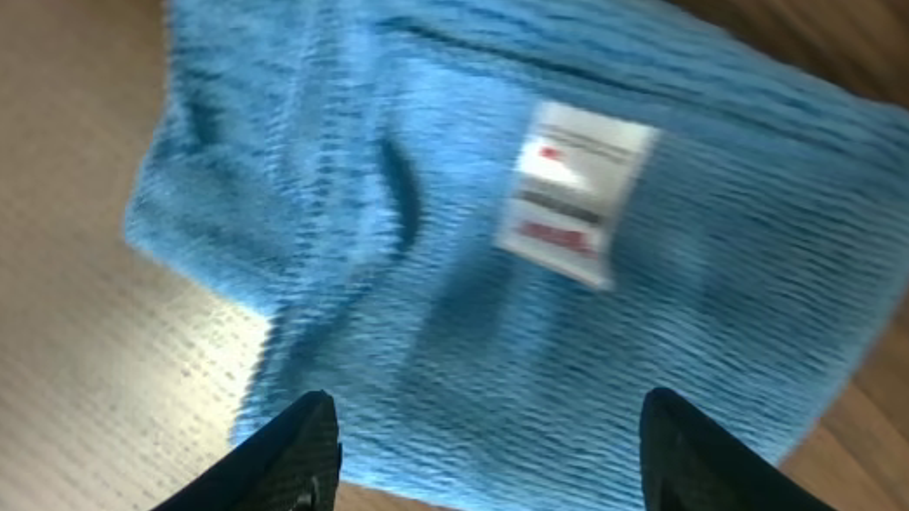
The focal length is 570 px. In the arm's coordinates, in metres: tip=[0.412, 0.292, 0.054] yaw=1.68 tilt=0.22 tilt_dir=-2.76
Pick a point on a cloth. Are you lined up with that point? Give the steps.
Cloth: pixel (499, 395)
Spot straight below the gripper: (490, 354)
Gap right in the picture ~ 0.002 m
Gap up in the picture ~ -0.009 m
Picture right, in the arm's axes = (cos(yaw), sin(yaw)) = (cos(1.68), sin(1.68)) = (-0.109, 0.994)
Picture up, in the arm's axes = (-sin(yaw), cos(yaw)) = (-0.994, -0.109)
Move = gap right * picture right + gap up * picture up = 0.002 * (-0.109, 0.994) + (-0.009) * (-0.994, -0.109) = (0.009, 0.003) m
New position = tip + move = (0.412, 0.292) + (0.009, 0.003) = (0.421, 0.295) m
Length of the move = sqrt(0.009**2 + 0.003**2) = 0.009 m
Lined up (within 0.02 m)? 0.009 < 0.02, so yes
